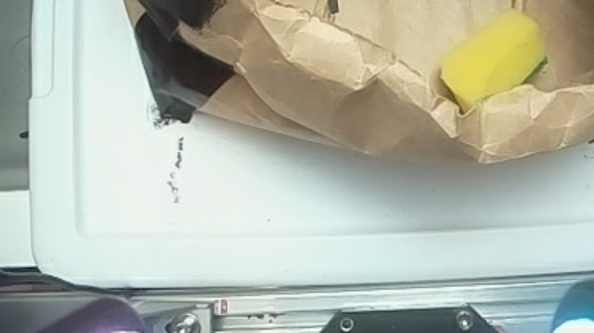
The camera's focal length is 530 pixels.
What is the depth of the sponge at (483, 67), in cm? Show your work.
True size ~ 5.4 cm
Edge pixels: (450, 90), (540, 30)
Size in the image = sqrt((540 - 450)**2 + (90 - 30)**2) = 108 px
Depth = focal length * true size / size in the image = 530 * 5.4 / 108 = 26.5 cm
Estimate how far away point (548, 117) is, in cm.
18.2
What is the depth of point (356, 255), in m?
0.277
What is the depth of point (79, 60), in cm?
28.9
